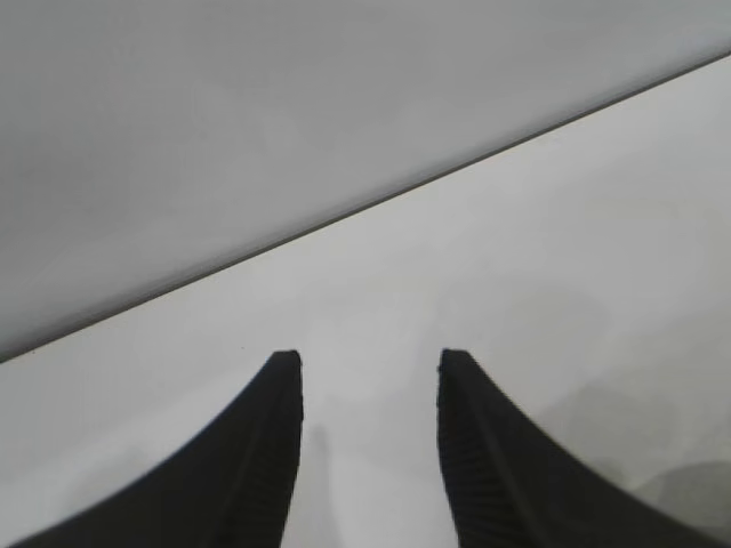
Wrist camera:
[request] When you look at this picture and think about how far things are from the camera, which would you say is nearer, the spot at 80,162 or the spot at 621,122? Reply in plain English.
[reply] Between the spot at 80,162 and the spot at 621,122, the lens is nearest to the spot at 80,162.
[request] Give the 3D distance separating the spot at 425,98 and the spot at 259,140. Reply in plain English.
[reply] The 3D distance between the spot at 425,98 and the spot at 259,140 comes to 0.091 metres.
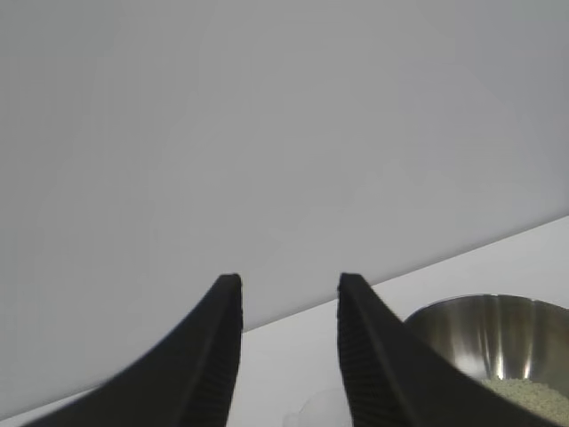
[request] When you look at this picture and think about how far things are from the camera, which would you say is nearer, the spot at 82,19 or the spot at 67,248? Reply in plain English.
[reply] Between the spot at 82,19 and the spot at 67,248, the lens is nearest to the spot at 82,19.
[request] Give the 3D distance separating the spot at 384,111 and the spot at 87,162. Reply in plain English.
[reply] The 3D distance between the spot at 384,111 and the spot at 87,162 comes to 0.349 metres.
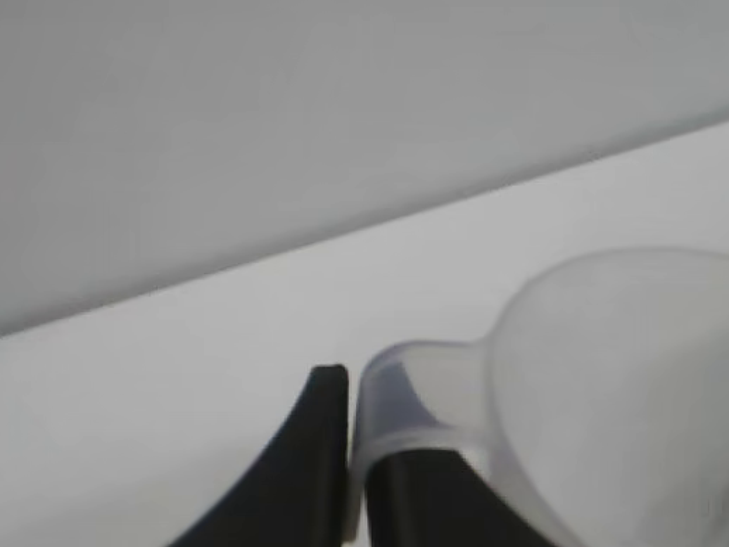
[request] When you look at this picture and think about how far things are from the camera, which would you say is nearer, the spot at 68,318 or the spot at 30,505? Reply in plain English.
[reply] Between the spot at 68,318 and the spot at 30,505, the lens is nearest to the spot at 30,505.
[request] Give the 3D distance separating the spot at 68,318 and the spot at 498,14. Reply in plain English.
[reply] The 3D distance between the spot at 68,318 and the spot at 498,14 comes to 0.264 metres.
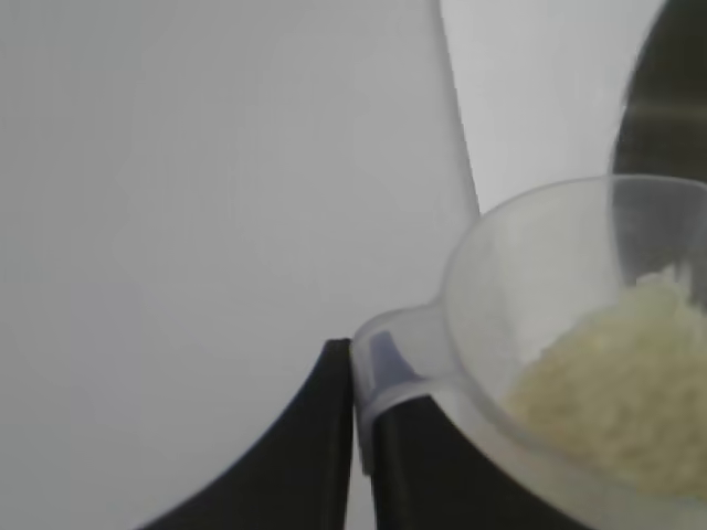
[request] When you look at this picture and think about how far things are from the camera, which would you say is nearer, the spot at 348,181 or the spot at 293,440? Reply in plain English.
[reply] Between the spot at 348,181 and the spot at 293,440, the lens is nearest to the spot at 293,440.
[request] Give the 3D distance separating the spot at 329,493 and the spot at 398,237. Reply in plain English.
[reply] The 3D distance between the spot at 329,493 and the spot at 398,237 comes to 0.396 metres.
